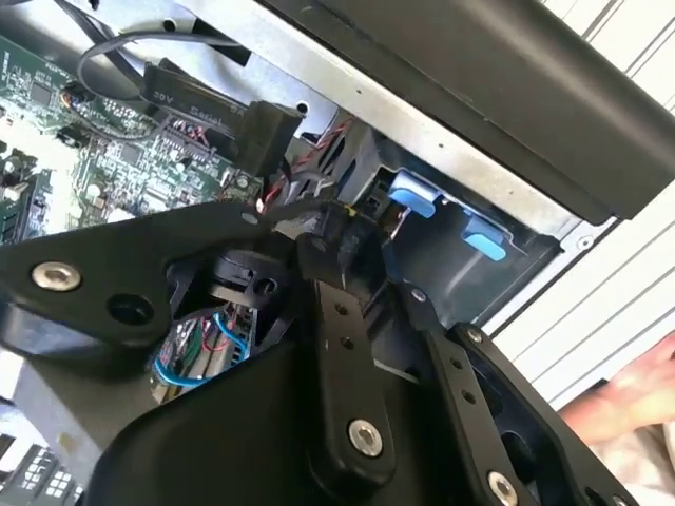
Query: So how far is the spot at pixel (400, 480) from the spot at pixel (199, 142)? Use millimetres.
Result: 249 mm
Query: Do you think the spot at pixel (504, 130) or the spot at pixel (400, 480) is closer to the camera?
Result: The spot at pixel (400, 480)
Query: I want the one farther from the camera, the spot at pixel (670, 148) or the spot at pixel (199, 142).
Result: The spot at pixel (199, 142)
